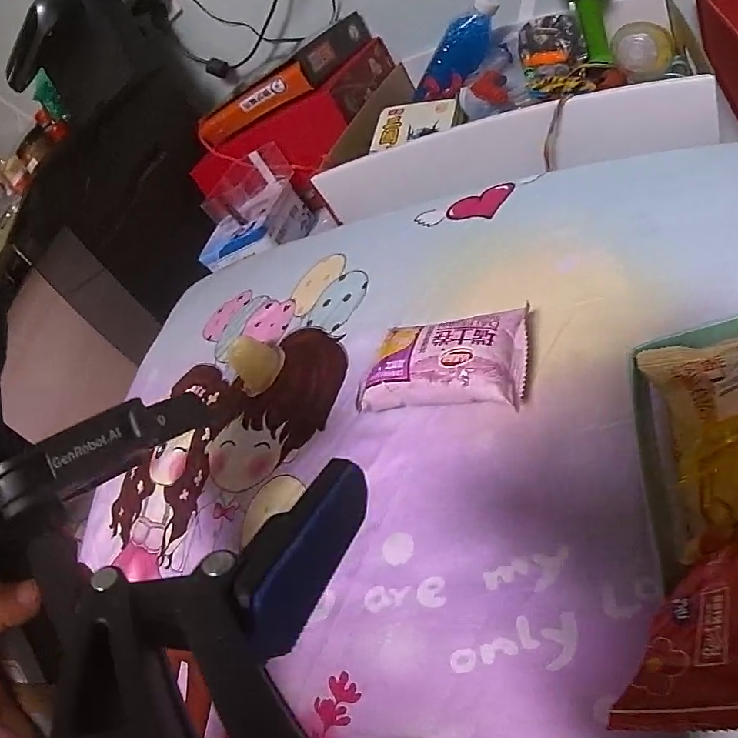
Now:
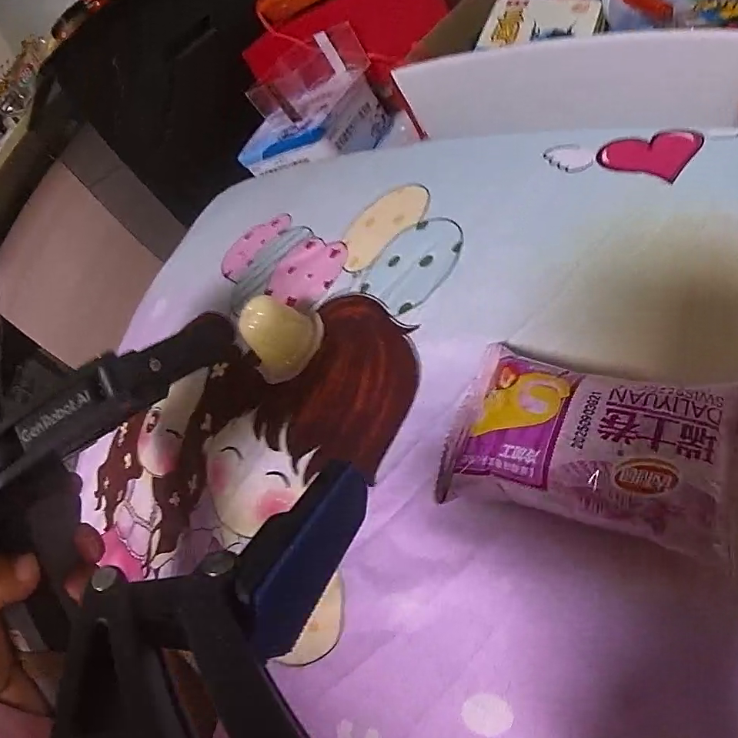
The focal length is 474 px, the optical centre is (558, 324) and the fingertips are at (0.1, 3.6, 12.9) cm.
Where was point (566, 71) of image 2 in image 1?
[429, 159]
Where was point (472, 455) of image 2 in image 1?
[372, 376]
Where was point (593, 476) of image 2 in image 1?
[431, 364]
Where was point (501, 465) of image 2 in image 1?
[386, 374]
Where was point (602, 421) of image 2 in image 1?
[434, 338]
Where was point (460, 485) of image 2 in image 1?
[367, 395]
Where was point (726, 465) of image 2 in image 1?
[505, 347]
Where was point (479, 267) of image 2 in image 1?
[378, 293]
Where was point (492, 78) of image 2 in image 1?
[382, 172]
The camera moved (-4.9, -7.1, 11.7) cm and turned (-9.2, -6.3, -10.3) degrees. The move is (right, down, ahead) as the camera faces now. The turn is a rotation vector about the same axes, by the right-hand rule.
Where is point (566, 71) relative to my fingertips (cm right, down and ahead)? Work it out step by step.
Same point in image 1: (429, 159)
Lens distortion: too large to triangulate
Depth ~ 27.3 cm
Right of the camera ~ 0.5 cm
Down from the camera ~ -16.2 cm
From the fingertips = (right, down, depth) - fingertips = (0.5, -16.2, 27.3) - (0.1, 3.6, 12.9) = (0.4, -19.8, 14.4) cm
Would closing now pinch that exact spot? no
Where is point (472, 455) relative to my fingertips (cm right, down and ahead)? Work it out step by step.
Same point in image 1: (372, 376)
Lens distortion: small
Without the rotation = (372, 376) rotated by (9.2, 6.3, 10.3) degrees = (430, 271)
Disparity in y = 271 - 455 = -184 px
Pixels from centre = 271 - 324 = -53 px
Depth = (focal length * move down - pixels from centre * move ahead) / disparity = (474 * (-7.1) - (-53) * 11.7) / (-184) = (-3365.4 - (-620.1)) / (-184) = -2745.3 / (-184) = 14.9 cm
Right of the camera ~ -2.8 cm
Down from the camera ~ 4.3 cm
From the fingertips = (right, down, depth) - fingertips = (-2.8, 4.3, 14.9) - (0.1, 3.6, 12.9) = (-2.9, 0.7, 2.0) cm
Would closing now pinch that exact spot? no
